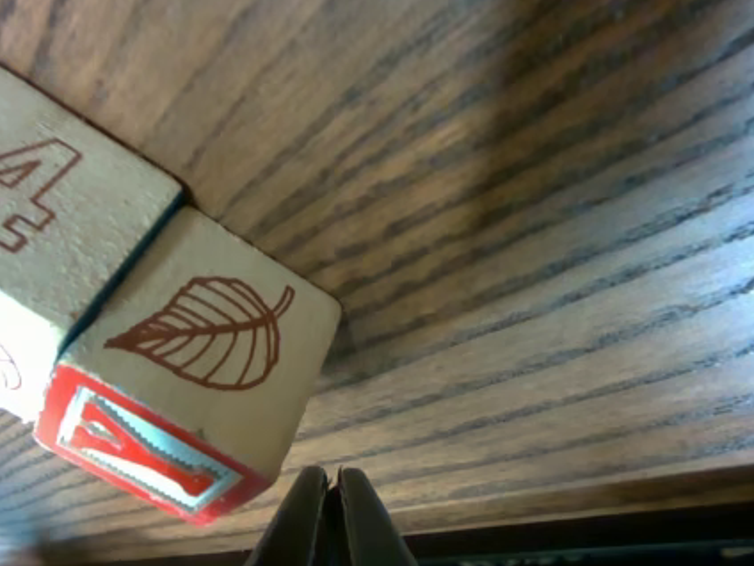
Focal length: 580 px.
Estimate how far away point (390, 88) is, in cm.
6.3
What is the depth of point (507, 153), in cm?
6.4
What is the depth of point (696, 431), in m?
0.087
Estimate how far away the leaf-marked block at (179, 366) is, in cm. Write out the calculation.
True span ~ 2.8 cm
Edges: (100, 315), (291, 438)
Apparent span = sqrt((291 - 100)**2 + (438 - 315)**2) = 227 px
Distance = focal length * true span / apparent span = 580 * 2.8 / 227 = 7.2 cm
